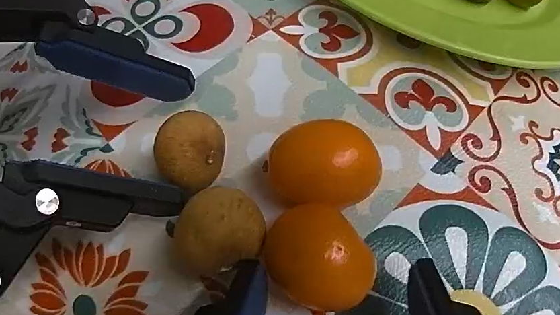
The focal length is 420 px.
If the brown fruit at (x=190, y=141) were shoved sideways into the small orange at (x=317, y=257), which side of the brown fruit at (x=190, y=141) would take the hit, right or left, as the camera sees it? Right.
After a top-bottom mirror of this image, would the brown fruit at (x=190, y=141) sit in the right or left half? Left.
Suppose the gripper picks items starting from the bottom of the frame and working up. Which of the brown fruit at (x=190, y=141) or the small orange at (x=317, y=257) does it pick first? The small orange.
